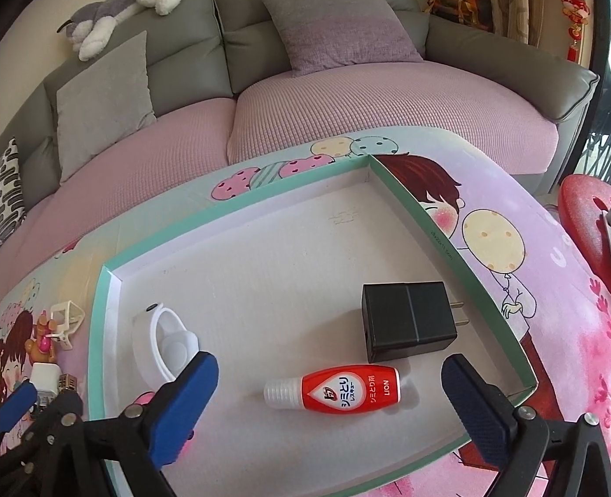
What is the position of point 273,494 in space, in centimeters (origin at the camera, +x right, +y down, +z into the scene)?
(-2.3, 14.3, 10.8)

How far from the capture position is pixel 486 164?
255mm

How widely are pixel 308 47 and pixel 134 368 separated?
773 millimetres

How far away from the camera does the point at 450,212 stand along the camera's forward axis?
21.0 centimetres

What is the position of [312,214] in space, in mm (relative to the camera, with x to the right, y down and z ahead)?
(6, -30, 240)

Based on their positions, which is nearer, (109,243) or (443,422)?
(443,422)

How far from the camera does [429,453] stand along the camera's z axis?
10.4cm

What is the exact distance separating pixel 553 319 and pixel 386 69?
671 millimetres

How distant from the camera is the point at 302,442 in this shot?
12.8 centimetres

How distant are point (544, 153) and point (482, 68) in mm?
324

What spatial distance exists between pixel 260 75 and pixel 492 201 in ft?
2.60

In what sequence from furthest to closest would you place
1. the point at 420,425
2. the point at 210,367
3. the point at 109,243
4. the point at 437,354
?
the point at 109,243, the point at 437,354, the point at 420,425, the point at 210,367

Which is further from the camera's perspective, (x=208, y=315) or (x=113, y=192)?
(x=113, y=192)

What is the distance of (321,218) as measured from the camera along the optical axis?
0.23 metres

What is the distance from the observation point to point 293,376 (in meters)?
0.15

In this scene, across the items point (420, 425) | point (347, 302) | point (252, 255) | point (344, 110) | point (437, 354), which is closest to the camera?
point (420, 425)

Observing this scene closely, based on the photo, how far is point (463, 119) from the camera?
0.40 m

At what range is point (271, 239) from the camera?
0.755 feet

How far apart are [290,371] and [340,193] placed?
0.16 metres

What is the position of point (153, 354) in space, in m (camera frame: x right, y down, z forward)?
(-0.092, 0.060, 0.133)

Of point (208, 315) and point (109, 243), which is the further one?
point (109, 243)

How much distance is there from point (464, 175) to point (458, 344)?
7.21 inches

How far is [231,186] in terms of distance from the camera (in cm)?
30.4
